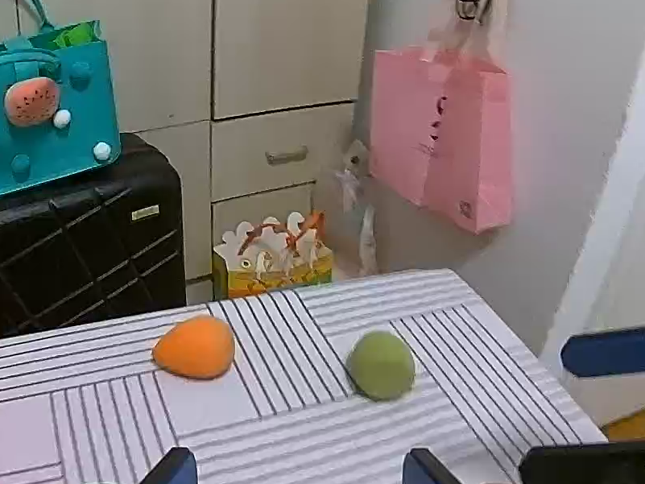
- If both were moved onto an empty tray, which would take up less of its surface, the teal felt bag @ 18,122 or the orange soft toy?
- the orange soft toy
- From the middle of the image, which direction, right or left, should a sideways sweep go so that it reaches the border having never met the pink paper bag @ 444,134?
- left
